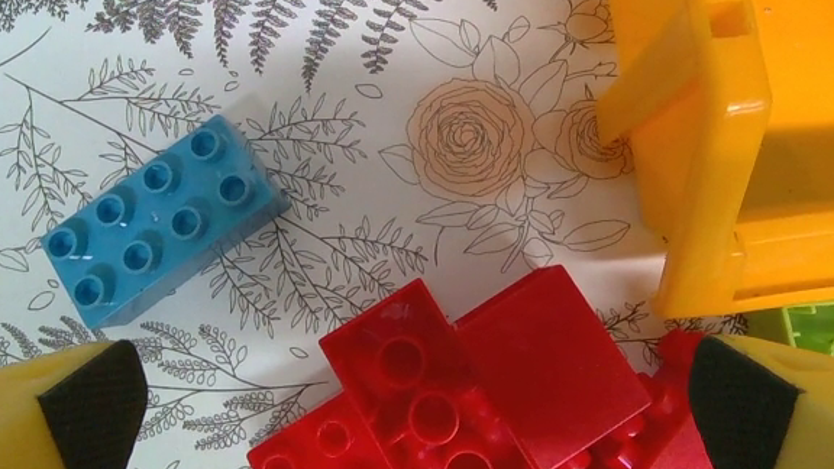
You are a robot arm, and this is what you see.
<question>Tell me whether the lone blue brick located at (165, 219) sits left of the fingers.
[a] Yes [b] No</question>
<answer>[a] Yes</answer>
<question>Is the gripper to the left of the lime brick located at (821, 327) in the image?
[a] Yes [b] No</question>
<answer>[a] Yes</answer>
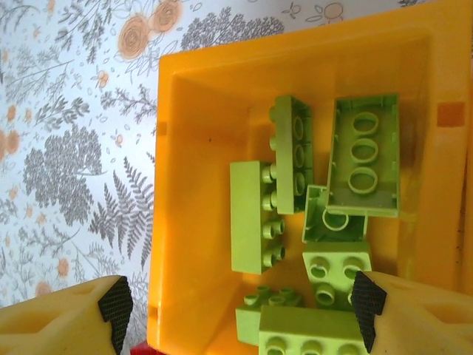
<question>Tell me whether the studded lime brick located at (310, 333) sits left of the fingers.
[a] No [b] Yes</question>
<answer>[a] No</answer>
